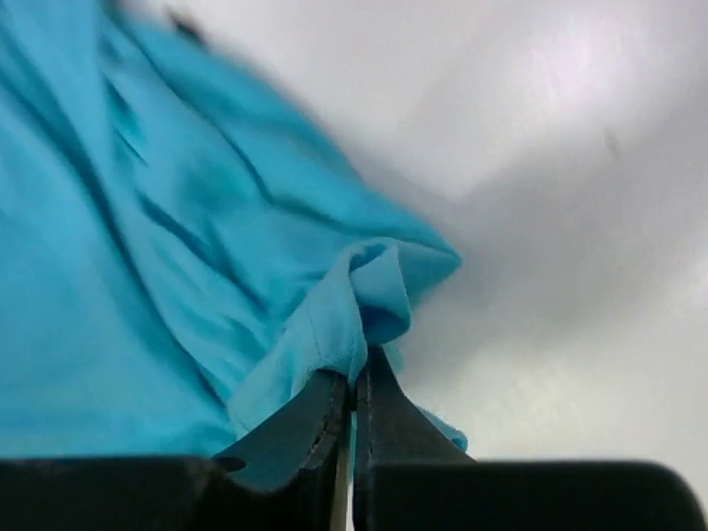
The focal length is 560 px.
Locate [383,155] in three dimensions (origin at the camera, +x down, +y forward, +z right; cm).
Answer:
(-4.9, 25.2, 1.3)

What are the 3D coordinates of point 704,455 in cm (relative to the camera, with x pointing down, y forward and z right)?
(8.1, 22.8, 14.9)

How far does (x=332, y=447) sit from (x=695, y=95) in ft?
0.67

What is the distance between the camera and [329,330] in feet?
0.46

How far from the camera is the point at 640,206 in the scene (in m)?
0.22

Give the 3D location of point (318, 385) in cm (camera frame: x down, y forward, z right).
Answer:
(2.4, 11.3, -0.7)

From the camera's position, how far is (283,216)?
24.9 cm

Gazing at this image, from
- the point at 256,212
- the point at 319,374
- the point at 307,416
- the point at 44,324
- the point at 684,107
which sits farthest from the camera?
the point at 44,324

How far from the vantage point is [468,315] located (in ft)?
0.82

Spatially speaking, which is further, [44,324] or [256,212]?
[44,324]

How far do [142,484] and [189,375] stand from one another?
255mm

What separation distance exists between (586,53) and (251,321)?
0.18 m

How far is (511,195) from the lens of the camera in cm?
23.6

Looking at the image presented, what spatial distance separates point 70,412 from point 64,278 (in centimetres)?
7.1

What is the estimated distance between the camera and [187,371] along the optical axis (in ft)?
0.90

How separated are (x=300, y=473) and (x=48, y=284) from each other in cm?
28.1

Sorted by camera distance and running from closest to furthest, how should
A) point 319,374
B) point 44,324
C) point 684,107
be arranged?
point 319,374
point 684,107
point 44,324

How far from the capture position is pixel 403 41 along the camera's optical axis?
24.1 cm

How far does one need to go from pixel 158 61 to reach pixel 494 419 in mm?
229

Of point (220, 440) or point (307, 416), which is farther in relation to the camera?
point (220, 440)

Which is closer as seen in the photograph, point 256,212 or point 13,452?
point 256,212

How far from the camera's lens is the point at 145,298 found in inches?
11.11

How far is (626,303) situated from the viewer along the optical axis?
0.23 meters
